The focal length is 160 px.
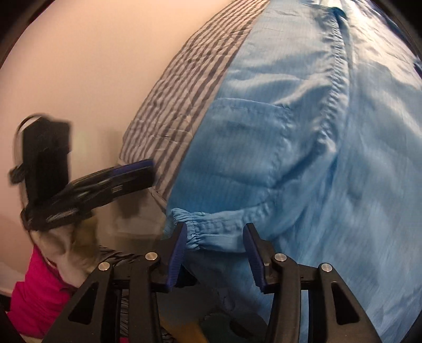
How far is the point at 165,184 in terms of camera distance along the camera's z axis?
0.738 feet

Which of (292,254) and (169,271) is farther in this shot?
(292,254)

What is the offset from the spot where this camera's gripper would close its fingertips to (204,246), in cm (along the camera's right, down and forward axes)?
(-0.5, 2.2, 0.7)

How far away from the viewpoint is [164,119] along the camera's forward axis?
0.833ft

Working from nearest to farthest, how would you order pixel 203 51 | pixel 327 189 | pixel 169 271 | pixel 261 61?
pixel 169 271 → pixel 327 189 → pixel 261 61 → pixel 203 51

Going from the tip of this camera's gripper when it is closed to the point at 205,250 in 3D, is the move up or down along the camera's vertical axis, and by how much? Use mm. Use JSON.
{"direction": "down", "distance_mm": 29}

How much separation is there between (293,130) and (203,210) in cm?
11.1

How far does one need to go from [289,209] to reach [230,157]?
0.229 ft

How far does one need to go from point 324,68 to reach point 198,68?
0.205 metres

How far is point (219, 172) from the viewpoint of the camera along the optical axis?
0.152 m

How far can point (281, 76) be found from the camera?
0.442 ft

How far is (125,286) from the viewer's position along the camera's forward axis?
0.198 ft

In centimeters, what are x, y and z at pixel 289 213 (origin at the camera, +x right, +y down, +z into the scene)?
(6.2, 2.5, 11.3)

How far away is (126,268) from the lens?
0.068 metres

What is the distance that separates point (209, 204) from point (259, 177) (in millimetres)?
52

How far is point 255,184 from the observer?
0.132m

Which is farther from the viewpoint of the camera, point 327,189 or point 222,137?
point 222,137

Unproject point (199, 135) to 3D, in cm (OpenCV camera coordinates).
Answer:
(-1.0, -4.9, 17.3)

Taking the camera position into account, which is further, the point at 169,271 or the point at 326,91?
the point at 326,91

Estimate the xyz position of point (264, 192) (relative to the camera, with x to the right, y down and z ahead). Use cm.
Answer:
(4.6, 0.9, 12.7)

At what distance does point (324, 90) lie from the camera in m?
0.107

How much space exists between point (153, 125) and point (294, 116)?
23.2 centimetres

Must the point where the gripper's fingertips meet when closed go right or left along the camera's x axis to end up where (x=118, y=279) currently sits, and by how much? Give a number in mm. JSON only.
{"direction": "left", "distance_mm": 44}

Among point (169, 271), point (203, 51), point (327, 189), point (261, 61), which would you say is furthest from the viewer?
point (203, 51)

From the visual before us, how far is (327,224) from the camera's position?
0.100 m

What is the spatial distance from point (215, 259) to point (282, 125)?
0.444ft

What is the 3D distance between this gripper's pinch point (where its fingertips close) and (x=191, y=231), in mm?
21
